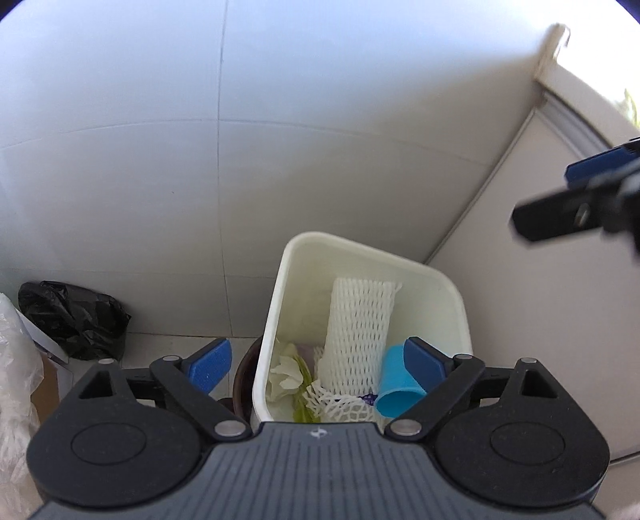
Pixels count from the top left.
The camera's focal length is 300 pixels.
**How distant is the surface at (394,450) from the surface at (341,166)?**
33.2cm

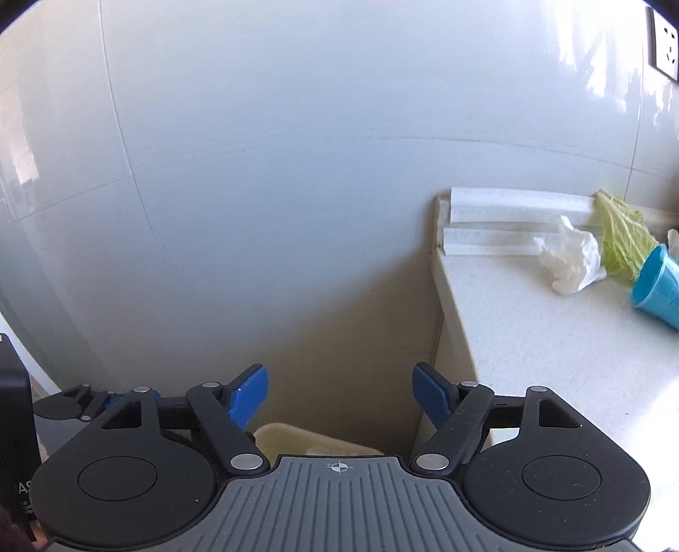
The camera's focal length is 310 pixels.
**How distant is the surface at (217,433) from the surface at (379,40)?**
28.9cm

